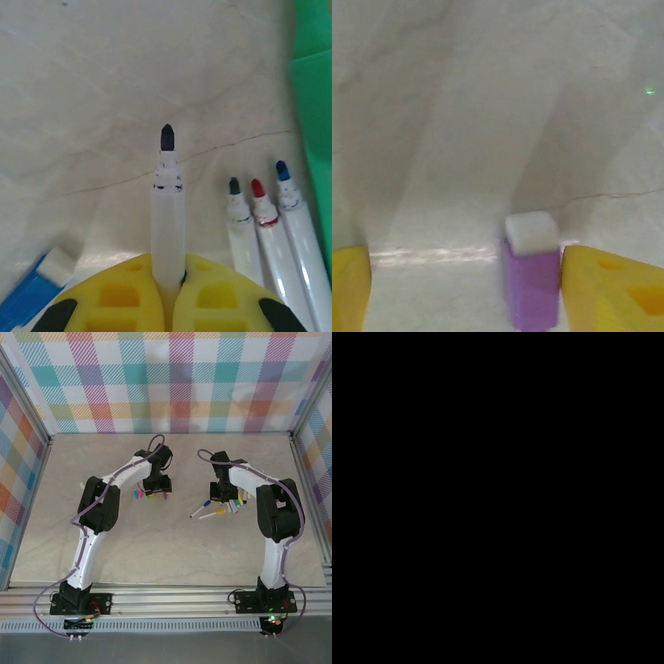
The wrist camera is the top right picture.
L/R offset to the purple cap @ [530, 280] from the tips (centimetres)?
-> Right by 1.6 cm.
Let me know the depth of the purple cap @ [530, 280].
A: 9.0 cm B: 0.9 cm C: 1.9 cm D: 4.2 cm
-> A
